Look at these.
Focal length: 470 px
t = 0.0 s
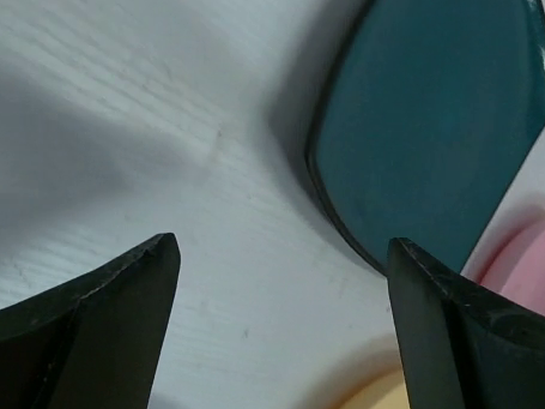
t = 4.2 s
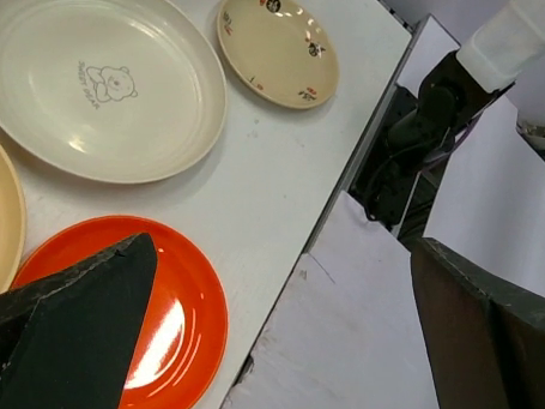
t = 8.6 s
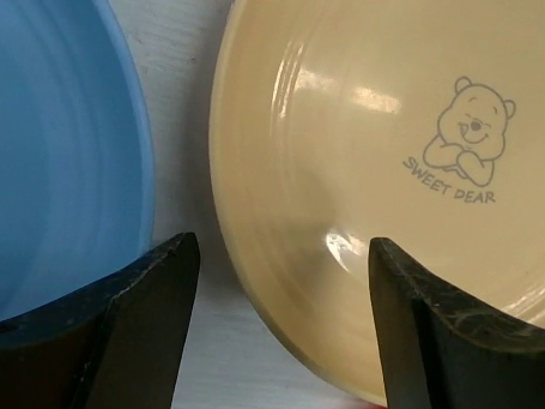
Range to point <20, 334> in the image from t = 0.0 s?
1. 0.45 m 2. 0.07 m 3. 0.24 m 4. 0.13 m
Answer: 2
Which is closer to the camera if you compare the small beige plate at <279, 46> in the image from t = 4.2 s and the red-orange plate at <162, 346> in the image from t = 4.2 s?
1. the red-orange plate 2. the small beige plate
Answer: 1
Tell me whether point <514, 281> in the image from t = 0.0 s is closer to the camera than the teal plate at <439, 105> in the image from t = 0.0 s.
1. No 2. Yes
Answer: 1
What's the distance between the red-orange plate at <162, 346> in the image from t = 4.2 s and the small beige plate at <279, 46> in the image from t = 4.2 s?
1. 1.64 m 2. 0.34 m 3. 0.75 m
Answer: 2
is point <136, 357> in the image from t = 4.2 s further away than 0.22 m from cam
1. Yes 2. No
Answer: 1
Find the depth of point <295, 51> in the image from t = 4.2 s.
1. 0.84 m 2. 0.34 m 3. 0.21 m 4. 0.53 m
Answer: 4
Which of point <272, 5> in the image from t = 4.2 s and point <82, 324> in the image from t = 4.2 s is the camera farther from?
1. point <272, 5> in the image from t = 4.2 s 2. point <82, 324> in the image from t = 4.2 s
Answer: 1
